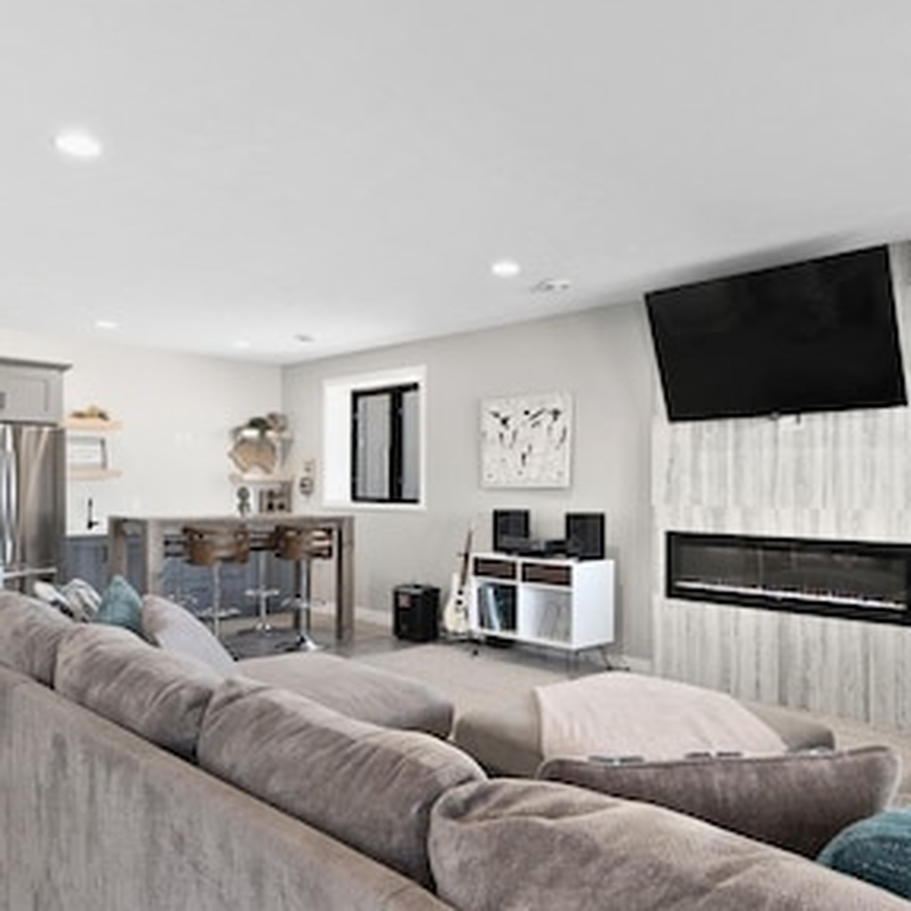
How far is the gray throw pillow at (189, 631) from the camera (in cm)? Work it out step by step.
Edge pixels: (141, 614), (235, 661)
Physical size ≈ 34.0 cm
Apparent size = √((235 − 141)² + (661 − 614)²) = 105 px
Focal length ≈ 870 px
Distance = focal length × physical size ÷ apparent size = 870 × 34.0 ÷ 105 = 281.7 cm
